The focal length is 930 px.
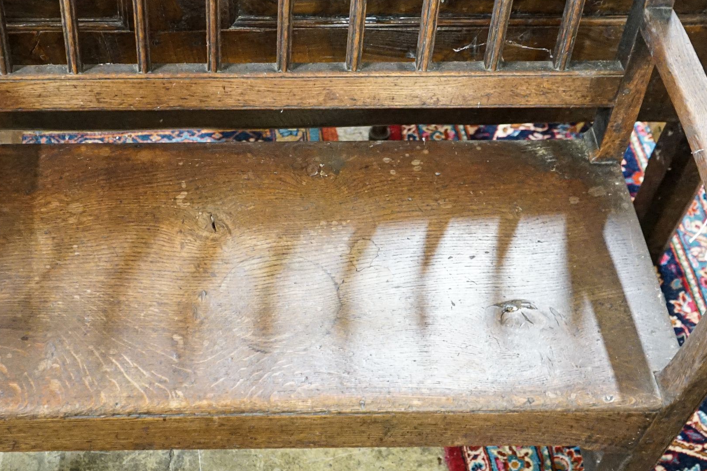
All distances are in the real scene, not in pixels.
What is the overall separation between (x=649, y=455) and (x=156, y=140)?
4.75 feet

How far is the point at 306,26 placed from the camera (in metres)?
1.74

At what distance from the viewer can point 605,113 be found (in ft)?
5.56

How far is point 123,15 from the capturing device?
1658 millimetres

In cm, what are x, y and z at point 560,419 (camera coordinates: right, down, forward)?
(30, 27, 143)

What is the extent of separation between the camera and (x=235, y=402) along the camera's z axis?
1.34 metres

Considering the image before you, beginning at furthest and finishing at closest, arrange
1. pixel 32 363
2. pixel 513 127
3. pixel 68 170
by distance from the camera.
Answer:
1. pixel 513 127
2. pixel 68 170
3. pixel 32 363

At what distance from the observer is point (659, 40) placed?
150cm

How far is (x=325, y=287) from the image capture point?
149 cm

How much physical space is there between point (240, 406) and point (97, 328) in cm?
26

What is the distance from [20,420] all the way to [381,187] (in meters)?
0.72

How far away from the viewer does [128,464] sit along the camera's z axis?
1.88m

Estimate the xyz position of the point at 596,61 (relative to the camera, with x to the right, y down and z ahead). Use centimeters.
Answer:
(41, -30, 166)

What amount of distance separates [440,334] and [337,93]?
45 cm

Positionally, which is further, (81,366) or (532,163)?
(532,163)

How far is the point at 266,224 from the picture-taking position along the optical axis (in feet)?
5.16

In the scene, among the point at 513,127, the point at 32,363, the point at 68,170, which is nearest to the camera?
the point at 32,363

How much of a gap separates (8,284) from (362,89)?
2.19ft

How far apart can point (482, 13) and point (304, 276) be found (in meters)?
0.63

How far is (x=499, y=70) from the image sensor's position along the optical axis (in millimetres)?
1601

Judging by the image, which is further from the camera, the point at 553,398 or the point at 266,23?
the point at 266,23

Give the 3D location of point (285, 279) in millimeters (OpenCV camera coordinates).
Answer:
(-110, 70, 1498)

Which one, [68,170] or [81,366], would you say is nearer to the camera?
[81,366]
